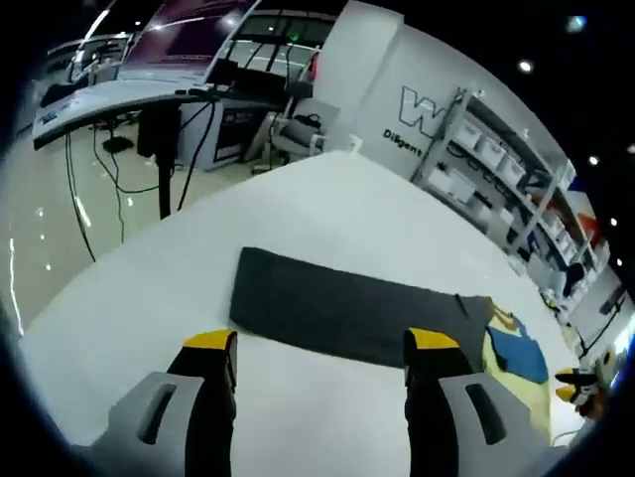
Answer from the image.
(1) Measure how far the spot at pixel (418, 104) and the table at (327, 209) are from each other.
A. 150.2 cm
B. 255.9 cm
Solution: B
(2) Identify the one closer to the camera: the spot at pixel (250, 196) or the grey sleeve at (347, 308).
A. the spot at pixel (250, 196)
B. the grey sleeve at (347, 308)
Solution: B
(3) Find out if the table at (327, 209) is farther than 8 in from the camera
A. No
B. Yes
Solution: B
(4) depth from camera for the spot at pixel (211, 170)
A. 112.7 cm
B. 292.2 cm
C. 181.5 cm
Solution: C
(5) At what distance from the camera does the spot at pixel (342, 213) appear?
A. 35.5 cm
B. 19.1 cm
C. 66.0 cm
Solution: A
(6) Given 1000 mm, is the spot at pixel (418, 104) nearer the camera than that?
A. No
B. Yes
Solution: A
